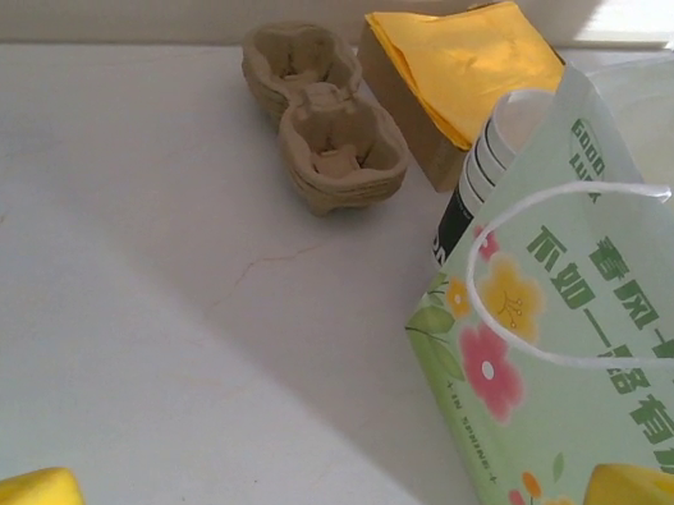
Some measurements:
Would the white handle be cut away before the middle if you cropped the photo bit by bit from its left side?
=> No.
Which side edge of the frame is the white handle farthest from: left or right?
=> Left.
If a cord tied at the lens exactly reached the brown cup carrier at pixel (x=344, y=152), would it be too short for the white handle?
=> No.
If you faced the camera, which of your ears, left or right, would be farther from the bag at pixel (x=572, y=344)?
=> Right.
